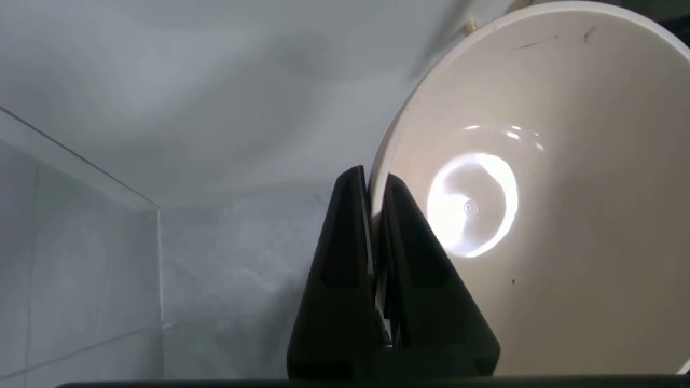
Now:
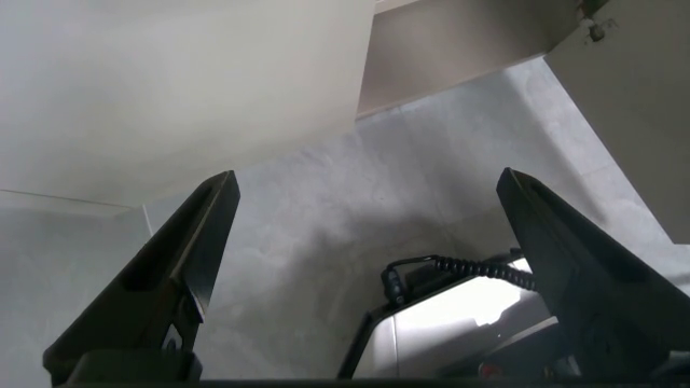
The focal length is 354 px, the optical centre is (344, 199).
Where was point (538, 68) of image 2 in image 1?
hidden
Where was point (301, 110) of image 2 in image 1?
[338, 162]
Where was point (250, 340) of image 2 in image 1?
[228, 356]
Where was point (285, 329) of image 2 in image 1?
[262, 351]
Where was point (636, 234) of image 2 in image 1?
hidden
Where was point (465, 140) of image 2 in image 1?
hidden
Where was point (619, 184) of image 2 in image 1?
hidden
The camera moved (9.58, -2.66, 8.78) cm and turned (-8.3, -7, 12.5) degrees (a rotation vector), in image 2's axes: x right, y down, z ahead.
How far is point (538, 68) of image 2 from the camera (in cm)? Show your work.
Same point in image 1: hidden, so can't triangulate
Depth by eye: about 75.9 cm
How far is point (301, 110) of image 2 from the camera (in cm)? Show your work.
Same point in image 1: (338, 162)
Lens distortion: small
Corrected for the turn = (338, 162) rotated by (8.3, 7, -12.5) degrees = (368, 107)
Disparity in x = 368 - 301 = 67 px
Pixels from centre = 368 - 344 = 24 px
Depth = (focal length * move right - pixels from centre * move ahead) / disparity = (354 * 9.58 - 24 * 8.78) / 67 = (3391.32 - 210.72) / 67 = 3180.6 / 67 = 47.5 cm
